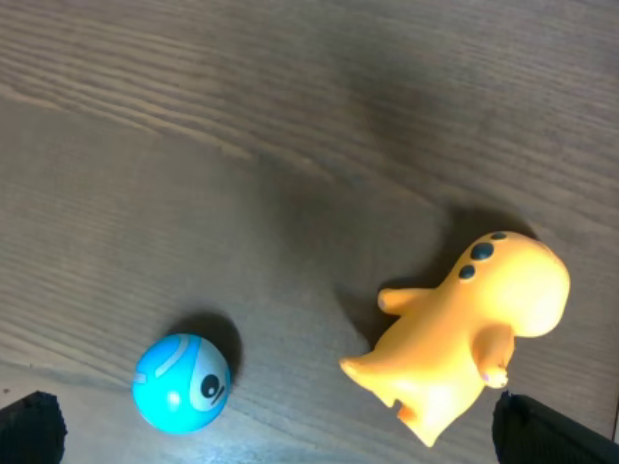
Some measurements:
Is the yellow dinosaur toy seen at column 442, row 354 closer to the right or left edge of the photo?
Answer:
right
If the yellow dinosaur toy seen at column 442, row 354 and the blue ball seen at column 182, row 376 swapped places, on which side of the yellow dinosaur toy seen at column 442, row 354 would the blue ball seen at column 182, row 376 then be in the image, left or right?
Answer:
right
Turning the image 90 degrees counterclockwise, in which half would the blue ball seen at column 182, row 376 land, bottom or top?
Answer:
bottom
